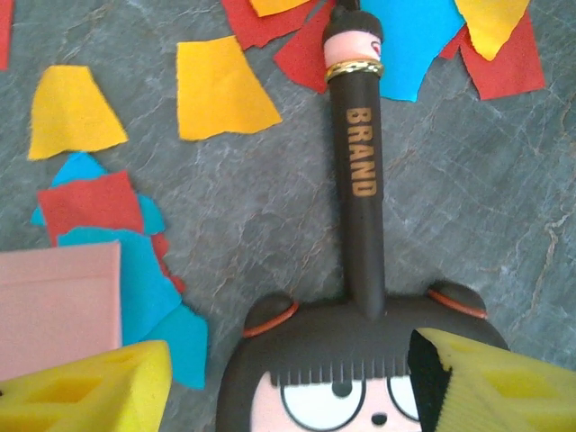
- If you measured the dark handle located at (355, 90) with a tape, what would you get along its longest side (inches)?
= 4.5
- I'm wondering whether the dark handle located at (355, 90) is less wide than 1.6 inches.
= Yes
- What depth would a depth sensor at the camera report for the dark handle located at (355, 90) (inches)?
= 6.4
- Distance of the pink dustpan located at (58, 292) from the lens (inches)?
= 6.9
